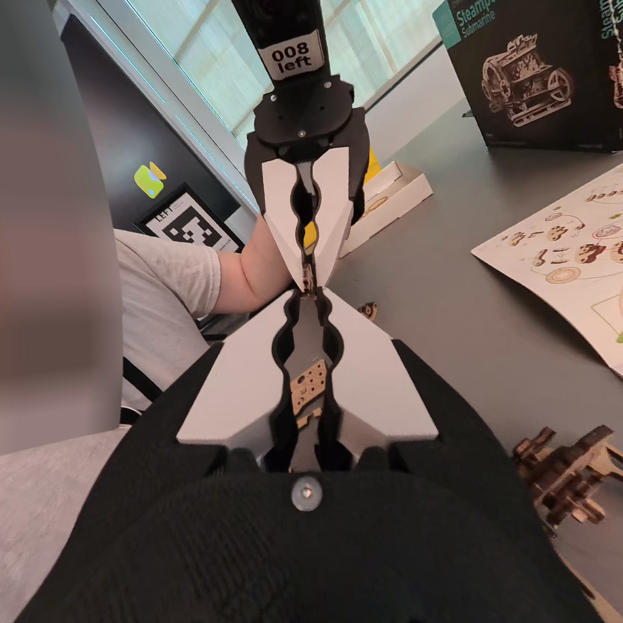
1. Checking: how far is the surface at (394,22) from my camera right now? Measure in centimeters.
213.0 centimeters
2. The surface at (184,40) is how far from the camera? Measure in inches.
88.1 inches
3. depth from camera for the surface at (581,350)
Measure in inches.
5.5 inches
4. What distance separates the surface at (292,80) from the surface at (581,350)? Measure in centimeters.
25.2 centimeters
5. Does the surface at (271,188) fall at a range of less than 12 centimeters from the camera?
no
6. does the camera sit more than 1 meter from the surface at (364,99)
yes
